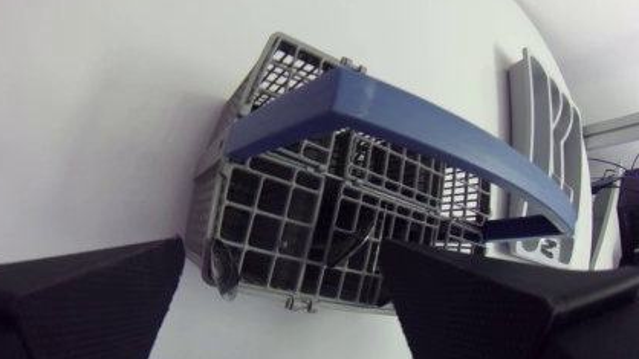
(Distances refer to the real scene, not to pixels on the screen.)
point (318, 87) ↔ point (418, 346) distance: 0.08 metres
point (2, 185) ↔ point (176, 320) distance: 0.19 metres
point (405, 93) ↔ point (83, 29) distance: 0.29 metres
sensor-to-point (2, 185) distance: 0.19 metres
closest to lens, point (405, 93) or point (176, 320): point (405, 93)
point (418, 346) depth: 0.09 metres
